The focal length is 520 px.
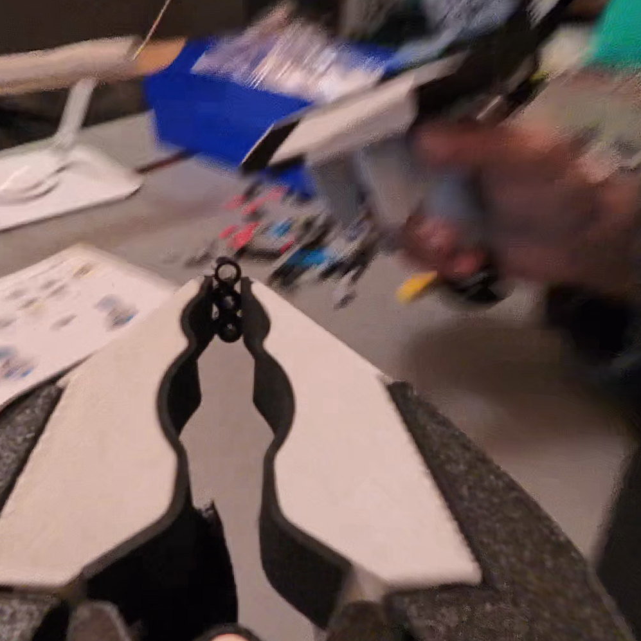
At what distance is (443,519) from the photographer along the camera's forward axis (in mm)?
74

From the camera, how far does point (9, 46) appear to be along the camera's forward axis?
0.369 meters

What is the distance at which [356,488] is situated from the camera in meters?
0.076

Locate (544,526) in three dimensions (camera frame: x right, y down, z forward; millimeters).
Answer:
(29, 28, 75)

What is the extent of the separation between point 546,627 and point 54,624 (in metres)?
0.056

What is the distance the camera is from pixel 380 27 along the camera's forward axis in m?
1.754

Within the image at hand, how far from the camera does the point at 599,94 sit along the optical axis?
106.1cm

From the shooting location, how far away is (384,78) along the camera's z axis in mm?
287

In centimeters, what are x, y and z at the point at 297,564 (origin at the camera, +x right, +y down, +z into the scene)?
(-0.4, 3.4, 7.2)

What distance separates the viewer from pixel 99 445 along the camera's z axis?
0.250 ft

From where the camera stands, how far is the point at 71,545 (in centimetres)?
6.2

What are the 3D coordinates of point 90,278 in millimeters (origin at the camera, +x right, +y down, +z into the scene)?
(-186, -32, 386)

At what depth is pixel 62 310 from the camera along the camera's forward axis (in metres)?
0.345

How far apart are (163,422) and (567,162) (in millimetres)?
258
